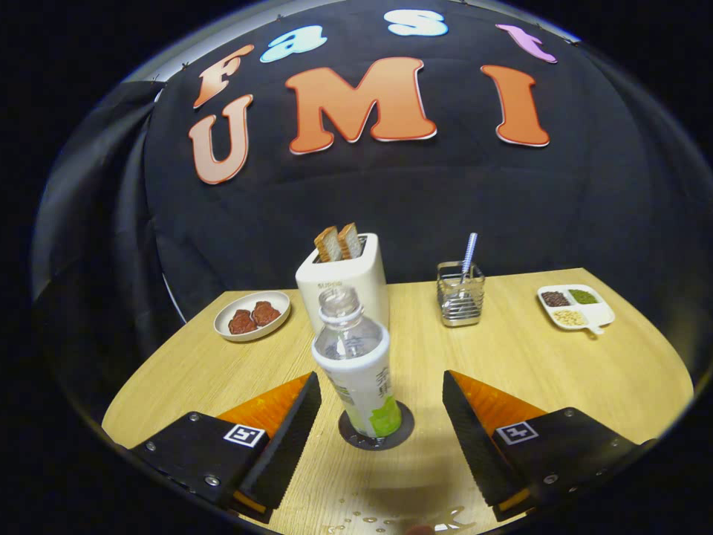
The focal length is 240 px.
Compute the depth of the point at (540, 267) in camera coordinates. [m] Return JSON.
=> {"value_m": 0.52}
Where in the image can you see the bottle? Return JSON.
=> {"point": [355, 364]}
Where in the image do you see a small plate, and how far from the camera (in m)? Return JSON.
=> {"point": [252, 315], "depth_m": 0.51}
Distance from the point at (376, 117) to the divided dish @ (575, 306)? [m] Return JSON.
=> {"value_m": 0.62}
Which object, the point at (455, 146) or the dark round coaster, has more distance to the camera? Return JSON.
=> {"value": "point at (455, 146)"}
